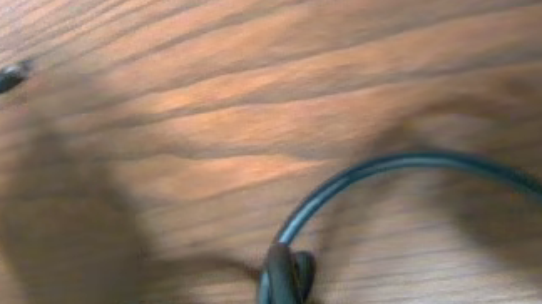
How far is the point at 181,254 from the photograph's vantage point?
20.2cm

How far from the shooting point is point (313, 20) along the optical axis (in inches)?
7.04

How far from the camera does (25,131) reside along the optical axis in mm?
266

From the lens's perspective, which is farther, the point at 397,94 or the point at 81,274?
the point at 81,274

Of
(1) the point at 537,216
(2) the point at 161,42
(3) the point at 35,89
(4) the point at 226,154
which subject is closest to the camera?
(1) the point at 537,216

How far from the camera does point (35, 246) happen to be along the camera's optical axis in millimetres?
253

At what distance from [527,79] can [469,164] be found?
26mm

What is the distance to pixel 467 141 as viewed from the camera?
0.482 ft

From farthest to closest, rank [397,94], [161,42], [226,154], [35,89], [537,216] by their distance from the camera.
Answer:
[35,89] → [161,42] → [226,154] → [397,94] → [537,216]

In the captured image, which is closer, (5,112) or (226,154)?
(226,154)

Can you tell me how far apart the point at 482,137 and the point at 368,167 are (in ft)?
0.111

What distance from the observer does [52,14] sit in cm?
26.1

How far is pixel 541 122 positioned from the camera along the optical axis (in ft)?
0.448

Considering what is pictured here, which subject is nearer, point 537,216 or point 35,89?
point 537,216

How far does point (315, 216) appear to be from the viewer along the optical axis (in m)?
0.171

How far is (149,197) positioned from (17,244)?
0.304ft

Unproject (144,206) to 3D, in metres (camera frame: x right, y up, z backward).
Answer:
(-0.049, -0.022, -0.215)

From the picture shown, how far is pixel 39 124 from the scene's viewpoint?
0.260 meters

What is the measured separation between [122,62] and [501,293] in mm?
169

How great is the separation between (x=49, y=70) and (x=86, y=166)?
54 millimetres

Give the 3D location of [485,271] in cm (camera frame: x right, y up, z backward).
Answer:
(5.7, -3.2, -14.0)

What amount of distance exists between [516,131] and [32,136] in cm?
21.4

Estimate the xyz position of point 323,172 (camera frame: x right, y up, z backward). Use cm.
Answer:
(1.7, -0.7, -17.1)
